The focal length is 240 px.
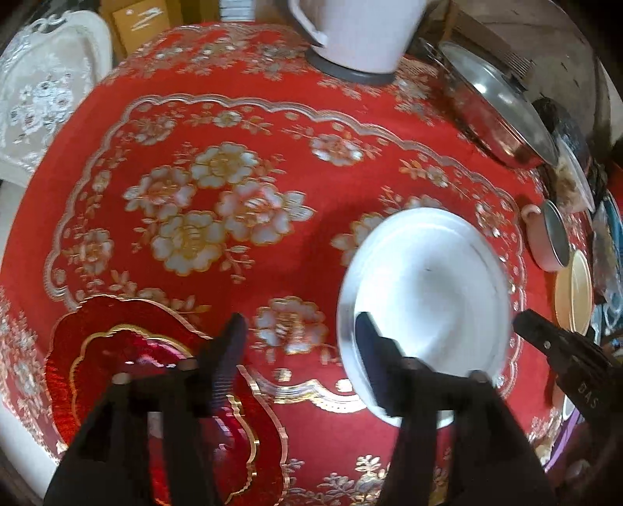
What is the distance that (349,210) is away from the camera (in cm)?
20.0

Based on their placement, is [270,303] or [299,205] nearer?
[270,303]

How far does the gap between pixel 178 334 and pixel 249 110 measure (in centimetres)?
22.6

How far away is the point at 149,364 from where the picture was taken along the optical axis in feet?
0.45

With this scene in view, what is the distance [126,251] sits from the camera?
0.558ft

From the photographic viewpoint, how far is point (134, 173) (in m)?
0.19

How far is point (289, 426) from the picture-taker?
150 mm

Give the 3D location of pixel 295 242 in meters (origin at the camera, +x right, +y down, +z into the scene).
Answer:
(-0.004, -0.010, 0.187)

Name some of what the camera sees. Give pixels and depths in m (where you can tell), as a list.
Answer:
- silver plate (428, 296): 0.156 m
- red scalloped plate (117, 370)

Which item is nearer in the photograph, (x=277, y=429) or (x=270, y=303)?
(x=277, y=429)

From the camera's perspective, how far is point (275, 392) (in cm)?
15.6

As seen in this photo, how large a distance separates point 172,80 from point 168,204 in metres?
0.21

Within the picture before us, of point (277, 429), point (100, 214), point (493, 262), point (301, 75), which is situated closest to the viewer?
point (277, 429)

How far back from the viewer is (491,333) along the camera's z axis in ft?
0.42

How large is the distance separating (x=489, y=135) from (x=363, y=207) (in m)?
0.23

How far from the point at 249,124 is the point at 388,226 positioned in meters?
0.17

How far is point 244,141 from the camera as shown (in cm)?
20.9

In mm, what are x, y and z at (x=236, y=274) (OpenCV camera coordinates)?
(-48, 15, 176)
